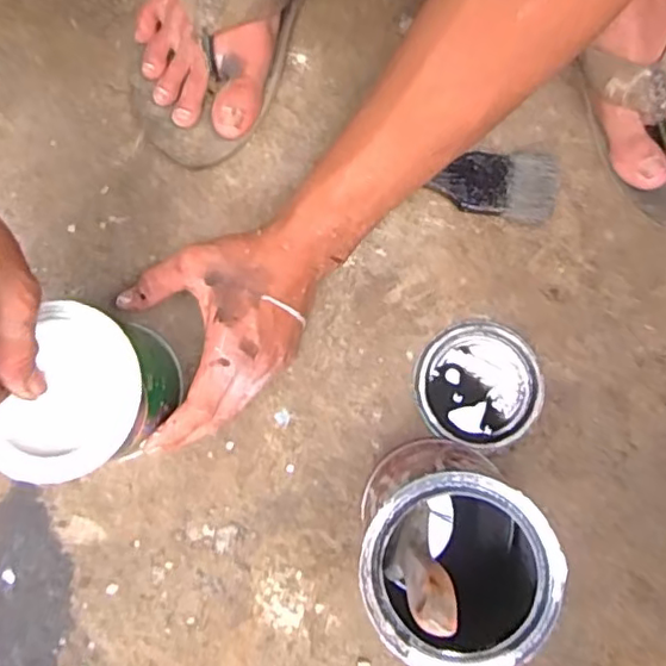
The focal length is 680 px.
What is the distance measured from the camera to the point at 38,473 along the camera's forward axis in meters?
0.372

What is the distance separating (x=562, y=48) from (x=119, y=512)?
1.362 feet

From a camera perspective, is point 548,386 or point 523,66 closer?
point 523,66

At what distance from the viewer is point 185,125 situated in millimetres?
503

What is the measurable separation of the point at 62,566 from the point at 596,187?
484mm

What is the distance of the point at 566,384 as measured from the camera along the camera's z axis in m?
0.508

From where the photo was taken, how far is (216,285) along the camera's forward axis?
442 mm

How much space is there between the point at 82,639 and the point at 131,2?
485 millimetres

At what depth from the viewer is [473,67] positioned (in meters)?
0.350

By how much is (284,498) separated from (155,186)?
0.840 feet

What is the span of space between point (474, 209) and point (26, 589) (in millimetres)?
425

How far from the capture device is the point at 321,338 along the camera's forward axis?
507 mm

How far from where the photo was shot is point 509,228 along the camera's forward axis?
51.3 cm

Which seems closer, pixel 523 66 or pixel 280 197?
pixel 523 66

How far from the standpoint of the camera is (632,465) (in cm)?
50.2

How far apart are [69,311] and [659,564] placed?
43.5cm

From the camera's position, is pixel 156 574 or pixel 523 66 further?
pixel 156 574

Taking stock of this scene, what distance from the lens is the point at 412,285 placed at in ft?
1.677

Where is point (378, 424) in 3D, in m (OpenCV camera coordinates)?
(0.033, 0.066, 0.503)

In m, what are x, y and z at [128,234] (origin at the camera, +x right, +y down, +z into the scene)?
(-0.158, -0.077, 0.512)

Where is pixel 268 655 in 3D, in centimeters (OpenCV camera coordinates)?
(-4.5, 22.3, 48.8)
